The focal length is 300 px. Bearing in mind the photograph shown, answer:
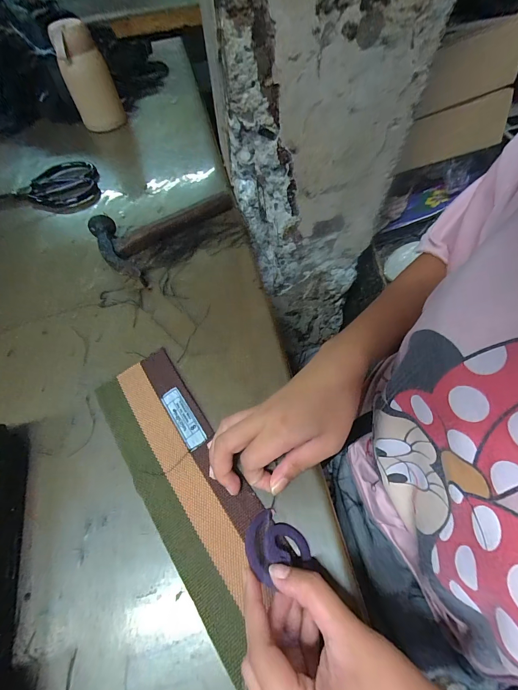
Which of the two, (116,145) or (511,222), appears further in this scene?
(116,145)

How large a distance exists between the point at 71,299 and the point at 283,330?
424mm

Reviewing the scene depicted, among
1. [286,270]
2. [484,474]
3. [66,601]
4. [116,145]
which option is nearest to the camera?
[484,474]

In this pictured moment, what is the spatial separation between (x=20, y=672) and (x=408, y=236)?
795mm

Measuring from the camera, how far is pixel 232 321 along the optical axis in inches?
13.53

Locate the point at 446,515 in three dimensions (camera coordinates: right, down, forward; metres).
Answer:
(0.132, 0.121, 0.215)

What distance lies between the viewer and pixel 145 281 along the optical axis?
0.378 metres

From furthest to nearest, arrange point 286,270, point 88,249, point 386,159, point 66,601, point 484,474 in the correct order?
point 286,270 → point 88,249 → point 386,159 → point 66,601 → point 484,474

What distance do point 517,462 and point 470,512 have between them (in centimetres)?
4.8

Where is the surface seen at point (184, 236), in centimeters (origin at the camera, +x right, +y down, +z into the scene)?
(-9.9, -14.4, 40.6)

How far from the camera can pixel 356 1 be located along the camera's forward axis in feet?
0.841

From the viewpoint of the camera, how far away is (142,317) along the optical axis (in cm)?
35.3

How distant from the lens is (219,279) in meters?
0.379

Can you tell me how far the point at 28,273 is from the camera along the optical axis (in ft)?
1.359

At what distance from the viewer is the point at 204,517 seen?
0.249 metres

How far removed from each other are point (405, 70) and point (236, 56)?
16.8 cm

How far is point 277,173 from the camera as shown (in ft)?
1.250

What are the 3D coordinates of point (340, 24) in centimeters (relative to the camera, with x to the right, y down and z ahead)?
(7.1, -28.0, 26.6)

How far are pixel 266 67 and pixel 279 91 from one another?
2.3 cm

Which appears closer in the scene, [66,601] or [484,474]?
[484,474]

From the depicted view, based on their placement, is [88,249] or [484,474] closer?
[484,474]

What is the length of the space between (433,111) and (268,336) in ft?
1.491

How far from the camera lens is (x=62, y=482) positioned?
0.879ft
